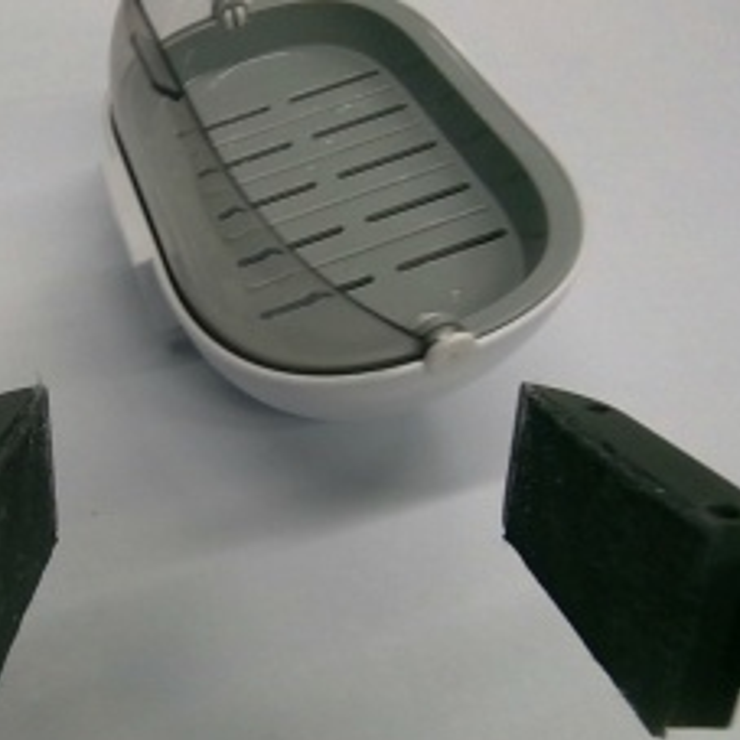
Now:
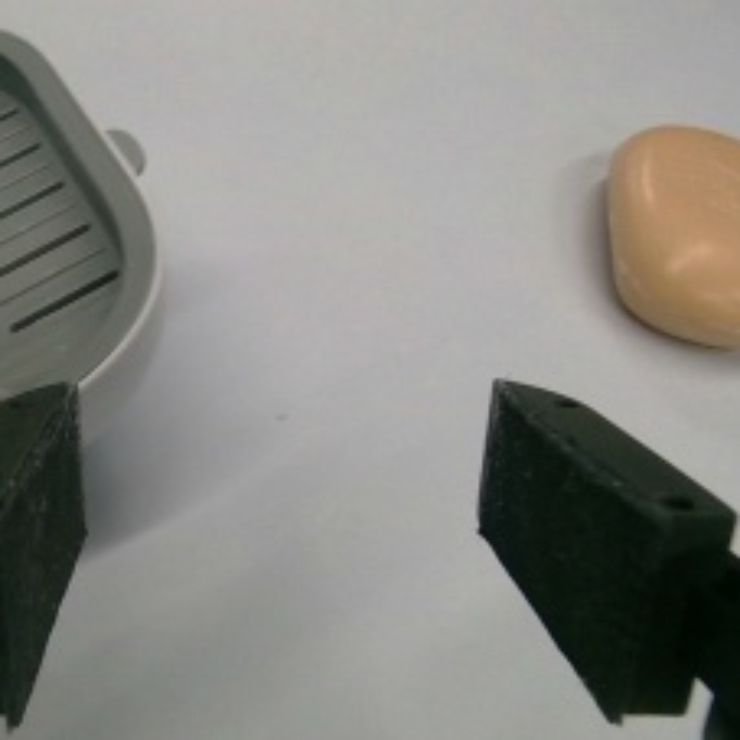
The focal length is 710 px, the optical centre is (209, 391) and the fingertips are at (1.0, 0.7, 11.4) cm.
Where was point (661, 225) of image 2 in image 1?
out of view
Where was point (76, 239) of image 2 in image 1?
[454, 196]
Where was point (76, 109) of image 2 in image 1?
[474, 73]
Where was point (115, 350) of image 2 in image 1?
[539, 298]
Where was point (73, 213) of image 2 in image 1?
[449, 172]
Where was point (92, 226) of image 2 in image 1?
[472, 186]
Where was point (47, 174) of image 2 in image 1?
[417, 133]
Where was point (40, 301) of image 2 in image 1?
[424, 247]
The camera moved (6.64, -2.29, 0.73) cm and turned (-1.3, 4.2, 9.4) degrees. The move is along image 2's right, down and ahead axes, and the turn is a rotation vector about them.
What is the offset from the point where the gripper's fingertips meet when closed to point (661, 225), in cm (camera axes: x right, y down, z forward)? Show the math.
Same point in image 1: out of view, so can't triangulate
Depth by eye ≈ 21.0 cm
Right of the camera ≈ 13.5 cm
Down from the camera ≈ -5.0 cm
Offset = (right, down, depth) − fingertips = (13.5, -5.0, 21.0) − (1.0, 0.7, 11.4) = (12.5, -5.7, 9.6) cm
Between the fingers? no
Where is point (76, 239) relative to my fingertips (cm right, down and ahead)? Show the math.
Same point in image 1: (454, 196)
Lens distortion: small
Corrected for the turn = (454, 196) rotated by (1.3, -4.2, -9.4) degrees = (363, 150)
Disparity in x = 363 − 76 = 287 px
Pixels from centre = 363 − 209 = 154 px
Depth = (focal length × move right − pixels from centre × move ahead) ÷ disparity = (710 × 6.64 − 154 × 0.73) ÷ 287 = (4714.4 − 112.42) ÷ 287 = 4601.98 ÷ 287 = 16.0 cm
Right of the camera = (x − centre x) × depth ÷ focal length = (76 − 209) × 16.0 ÷ 710 = -3.0 cm
Down from the camera = (y − centre y) × depth ÷ focal length = (239 − 391) × 16.0 ÷ 710 = -3.4 cm
Offset = (right, down, depth) − fingertips = (-3.0, -3.4, 16.0) − (1.0, 0.7, 11.4) = (-4.0, -4.1, 4.6) cm
Between the fingers? no
